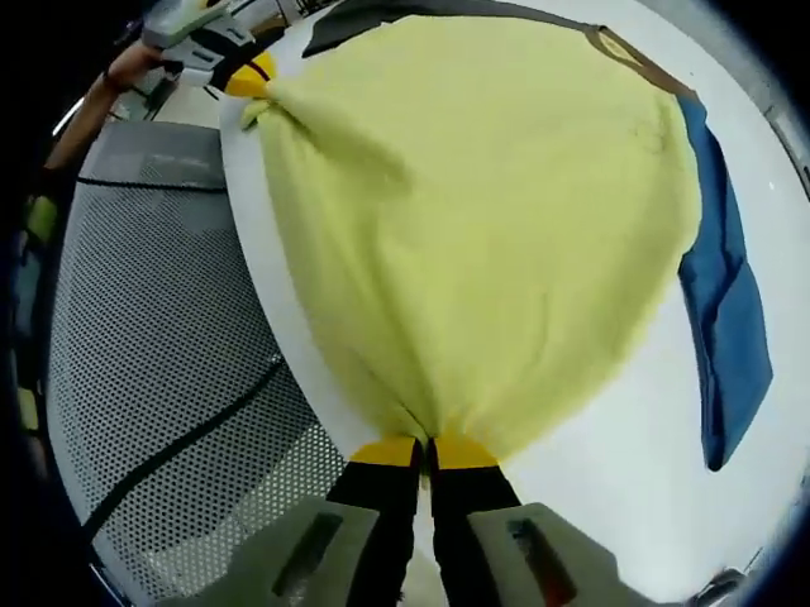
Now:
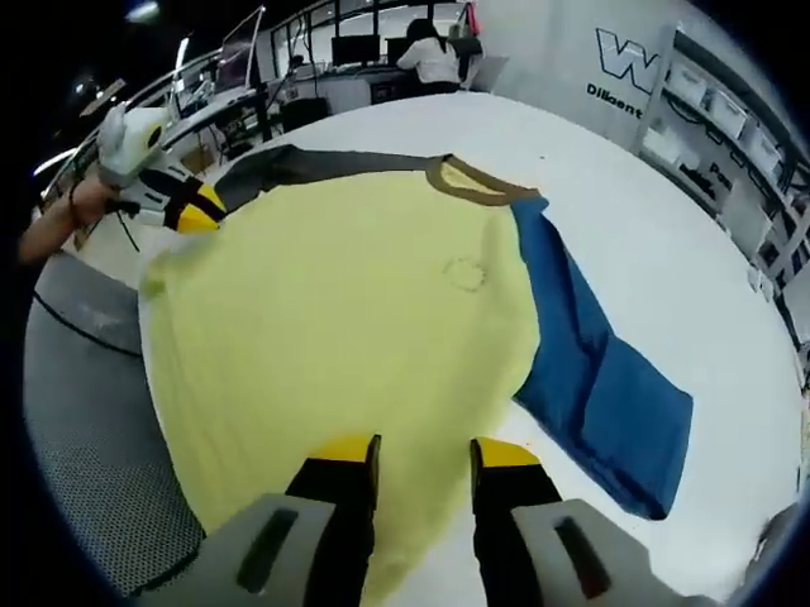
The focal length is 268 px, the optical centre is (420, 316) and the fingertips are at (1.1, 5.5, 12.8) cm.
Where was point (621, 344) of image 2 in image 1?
[749, 275]
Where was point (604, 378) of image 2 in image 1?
[733, 296]
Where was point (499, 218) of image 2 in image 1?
[669, 101]
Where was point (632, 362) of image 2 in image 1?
[752, 300]
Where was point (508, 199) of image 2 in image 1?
[673, 88]
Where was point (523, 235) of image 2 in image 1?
[690, 128]
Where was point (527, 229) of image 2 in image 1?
[692, 124]
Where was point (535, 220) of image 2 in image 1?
[701, 121]
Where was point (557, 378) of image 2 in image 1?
[704, 265]
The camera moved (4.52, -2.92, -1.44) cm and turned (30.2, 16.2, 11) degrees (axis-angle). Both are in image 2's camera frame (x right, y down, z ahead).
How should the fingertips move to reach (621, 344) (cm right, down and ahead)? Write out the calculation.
Same point in image 1: (749, 275)
Lens distortion: too large to triangulate
Depth by eye ≈ 16.1 cm
Right of the camera ≈ 15.2 cm
Down from the camera ≈ 2.1 cm
From the fingertips = (right, down, depth) − fingertips = (15.2, 2.1, 16.1) − (1.1, 5.5, 12.8) = (14.1, -3.4, 3.3) cm
Would closing now pinch that exact spot? no
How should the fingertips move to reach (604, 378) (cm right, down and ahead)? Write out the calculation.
Same point in image 1: (733, 296)
Lens distortion: too large to triangulate
Depth by eye ≈ 14.8 cm
Right of the camera ≈ 12.5 cm
Down from the camera ≈ 4.3 cm
From the fingertips = (right, down, depth) − fingertips = (12.5, 4.3, 14.8) − (1.1, 5.5, 12.8) = (11.4, -1.2, 2.0) cm
Would closing now pinch that exact spot? no
